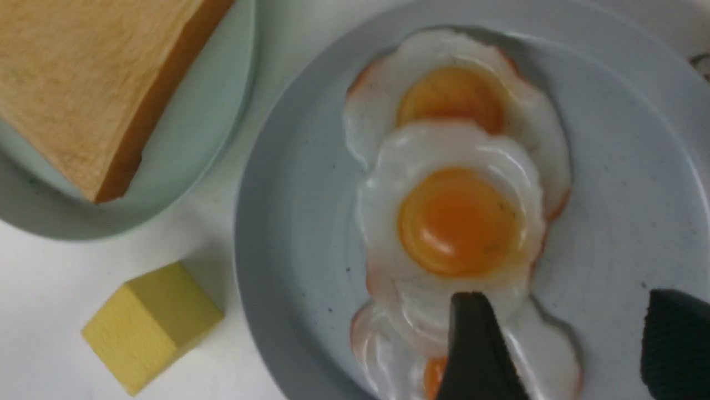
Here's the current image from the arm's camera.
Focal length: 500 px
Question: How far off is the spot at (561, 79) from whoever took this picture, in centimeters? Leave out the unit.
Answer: 18.5

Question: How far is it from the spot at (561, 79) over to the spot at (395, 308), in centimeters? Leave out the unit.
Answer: 10.5

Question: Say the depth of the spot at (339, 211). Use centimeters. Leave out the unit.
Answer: 21.1

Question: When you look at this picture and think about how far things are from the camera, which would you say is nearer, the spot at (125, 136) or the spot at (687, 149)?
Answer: spot at (687, 149)

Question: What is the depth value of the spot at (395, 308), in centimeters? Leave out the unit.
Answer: 19.5

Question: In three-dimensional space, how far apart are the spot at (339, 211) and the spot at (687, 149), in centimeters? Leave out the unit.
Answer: 12.9

